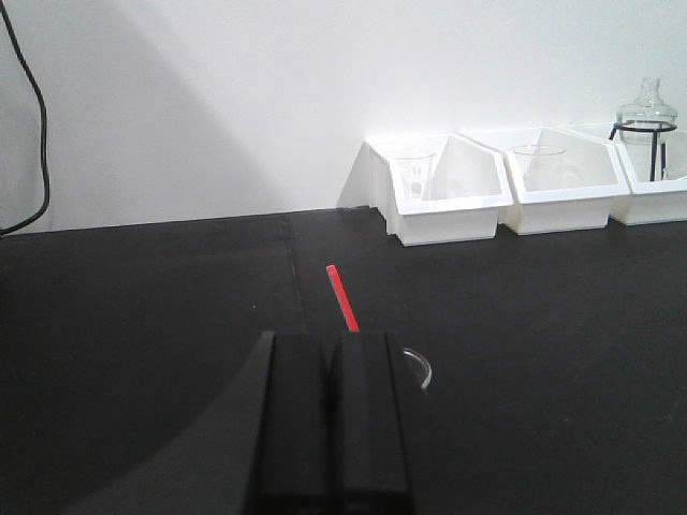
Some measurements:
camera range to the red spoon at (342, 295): 50.5 centimeters.
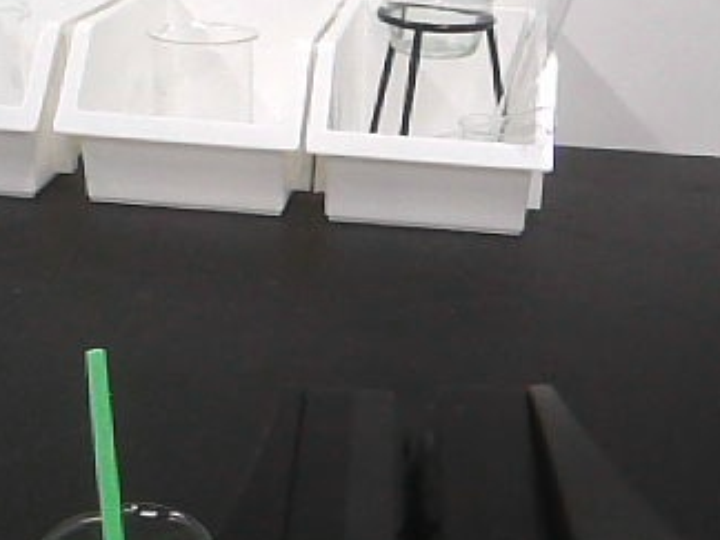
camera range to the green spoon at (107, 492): 32.4 centimeters.
